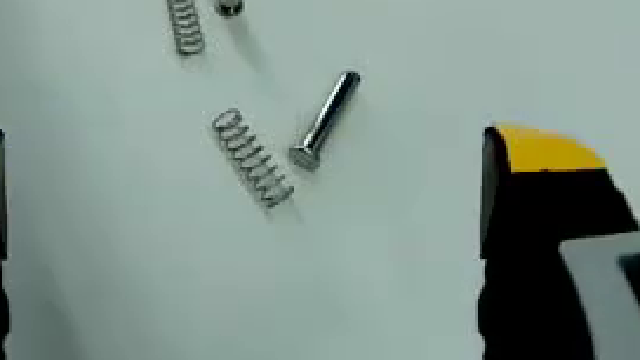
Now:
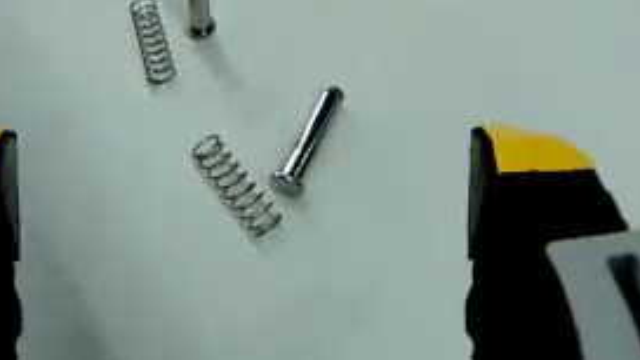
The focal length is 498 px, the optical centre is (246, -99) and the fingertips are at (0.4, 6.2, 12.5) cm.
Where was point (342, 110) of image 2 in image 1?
[358, 95]
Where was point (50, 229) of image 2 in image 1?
[73, 192]
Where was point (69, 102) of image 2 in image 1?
[98, 70]
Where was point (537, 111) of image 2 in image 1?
[542, 113]
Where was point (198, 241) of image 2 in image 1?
[214, 210]
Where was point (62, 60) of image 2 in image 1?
[94, 27]
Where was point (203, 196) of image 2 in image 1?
[220, 166]
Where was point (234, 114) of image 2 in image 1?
[255, 89]
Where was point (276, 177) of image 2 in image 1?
[295, 150]
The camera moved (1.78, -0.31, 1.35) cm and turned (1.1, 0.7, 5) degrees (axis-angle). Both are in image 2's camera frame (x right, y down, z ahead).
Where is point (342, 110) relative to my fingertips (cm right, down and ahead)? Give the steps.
Match in image 1: (358, 95)
Lens distortion: too large to triangulate
Estimated depth ≈ 23.2 cm
Right of the camera ≈ 4.9 cm
Down from the camera ≈ 10.6 cm
Offset = (right, down, depth) - fingertips = (4.9, 10.6, 23.2) - (0.4, 6.2, 12.5) = (4.5, 4.4, 10.7) cm
Between the fingers? no
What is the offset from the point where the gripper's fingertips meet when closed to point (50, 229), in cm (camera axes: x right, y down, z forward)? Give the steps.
Match in image 1: (73, 192)
Lens distortion: too large to triangulate
Estimated depth ≈ 17.4 cm
Right of the camera ≈ -8.7 cm
Down from the camera ≈ 14.6 cm
Offset = (right, down, depth) - fingertips = (-8.7, 14.6, 17.4) - (0.4, 6.2, 12.5) = (-9.1, 8.4, 4.9) cm
Between the fingers? no
